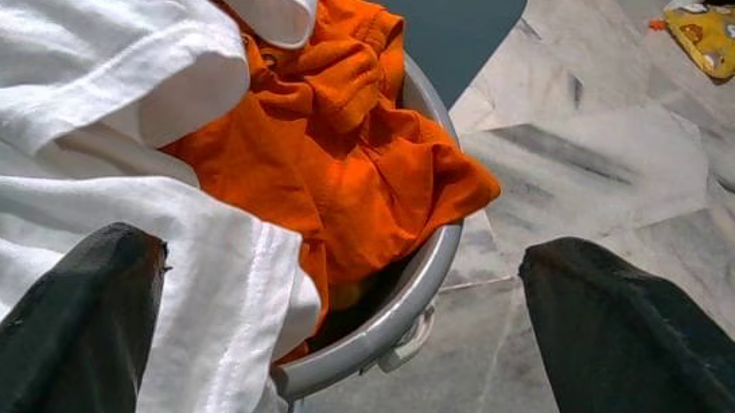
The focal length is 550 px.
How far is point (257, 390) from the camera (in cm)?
20.1
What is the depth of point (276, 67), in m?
0.293
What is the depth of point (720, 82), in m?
1.380
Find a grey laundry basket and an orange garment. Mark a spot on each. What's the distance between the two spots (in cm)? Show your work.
Grey laundry basket: pixel (302, 377), depth ≈ 24.1 cm
Orange garment: pixel (318, 152), depth ≈ 31.0 cm
Difference in the image plane ≈ 11.0 cm
Depth difference = 31.0 − 24.1 = 6.9 cm
Total distance = √(difference in the image plane² + depth difference²) = √(11.0² + 6.9²) = 13.0 cm
